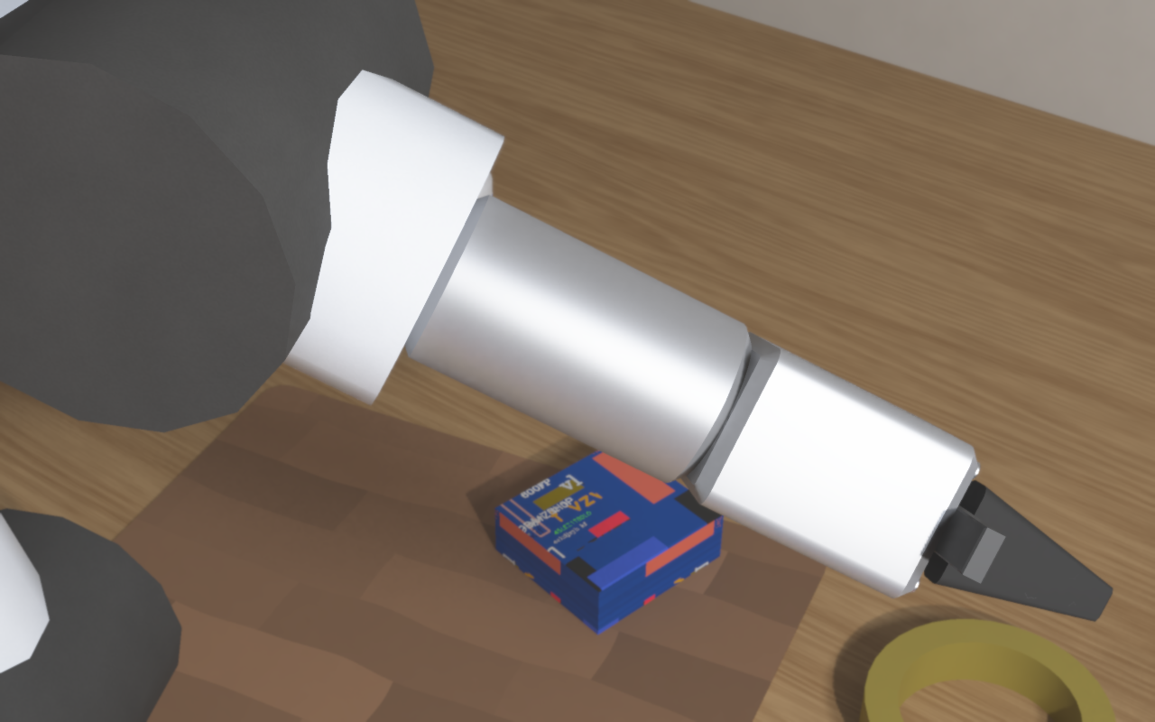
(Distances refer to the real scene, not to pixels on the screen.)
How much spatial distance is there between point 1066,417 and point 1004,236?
18.3 centimetres

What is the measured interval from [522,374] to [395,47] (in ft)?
0.294

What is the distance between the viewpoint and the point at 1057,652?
0.703 meters

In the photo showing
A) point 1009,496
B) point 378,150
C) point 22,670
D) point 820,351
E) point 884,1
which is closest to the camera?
point 378,150

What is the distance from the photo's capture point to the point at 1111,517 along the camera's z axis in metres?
0.809

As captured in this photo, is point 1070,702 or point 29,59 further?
point 1070,702

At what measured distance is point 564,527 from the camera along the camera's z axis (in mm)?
755

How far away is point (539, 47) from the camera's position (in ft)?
4.027

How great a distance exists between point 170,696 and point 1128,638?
43.4 centimetres

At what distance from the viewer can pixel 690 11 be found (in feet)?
4.205

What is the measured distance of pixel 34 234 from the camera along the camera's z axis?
35.4 centimetres

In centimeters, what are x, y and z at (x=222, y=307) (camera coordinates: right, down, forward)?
(-7.8, -1.2, 35.5)

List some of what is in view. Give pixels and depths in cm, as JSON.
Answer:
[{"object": "box", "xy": [606, 537], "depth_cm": 75.0}]

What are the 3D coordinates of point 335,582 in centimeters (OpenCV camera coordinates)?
(-11.5, 10.5, 76.5)

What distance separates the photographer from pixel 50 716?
1.734ft

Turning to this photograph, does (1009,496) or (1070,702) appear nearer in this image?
(1070,702)

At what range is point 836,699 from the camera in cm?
71.1

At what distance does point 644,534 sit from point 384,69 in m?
0.393
